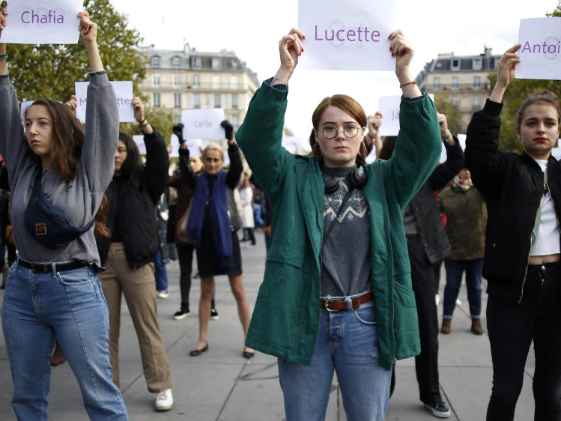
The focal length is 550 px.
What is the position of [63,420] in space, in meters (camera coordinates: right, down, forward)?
(-1.47, 1.43, 3.82)

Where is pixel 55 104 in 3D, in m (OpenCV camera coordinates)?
(-1.12, -0.53, 2.84)

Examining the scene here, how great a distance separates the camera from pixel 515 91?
29.3 metres

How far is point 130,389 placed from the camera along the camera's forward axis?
4.48 m

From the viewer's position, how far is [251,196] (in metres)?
16.6

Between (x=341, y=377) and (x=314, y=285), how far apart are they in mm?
424

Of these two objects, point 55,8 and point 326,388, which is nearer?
point 326,388

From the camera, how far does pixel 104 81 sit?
106 inches

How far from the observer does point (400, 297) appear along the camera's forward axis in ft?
7.35

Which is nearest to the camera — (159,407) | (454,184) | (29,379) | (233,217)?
(29,379)

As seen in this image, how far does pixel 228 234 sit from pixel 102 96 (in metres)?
2.84

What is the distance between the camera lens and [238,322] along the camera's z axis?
680cm

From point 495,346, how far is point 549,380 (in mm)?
299

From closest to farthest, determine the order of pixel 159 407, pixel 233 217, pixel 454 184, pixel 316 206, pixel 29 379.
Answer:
1. pixel 316 206
2. pixel 29 379
3. pixel 159 407
4. pixel 233 217
5. pixel 454 184

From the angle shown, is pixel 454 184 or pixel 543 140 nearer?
pixel 543 140

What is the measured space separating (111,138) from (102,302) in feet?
2.66

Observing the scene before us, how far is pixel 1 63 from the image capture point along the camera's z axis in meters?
2.84

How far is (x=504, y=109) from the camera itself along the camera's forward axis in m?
33.7

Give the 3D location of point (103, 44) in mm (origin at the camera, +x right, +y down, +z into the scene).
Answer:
(-6374, -5995, 20440)

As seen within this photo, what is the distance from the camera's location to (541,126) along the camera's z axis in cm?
271

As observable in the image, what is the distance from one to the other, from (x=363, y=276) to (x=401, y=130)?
0.62 meters

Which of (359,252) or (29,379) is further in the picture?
(29,379)

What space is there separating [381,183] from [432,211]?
6.43 feet
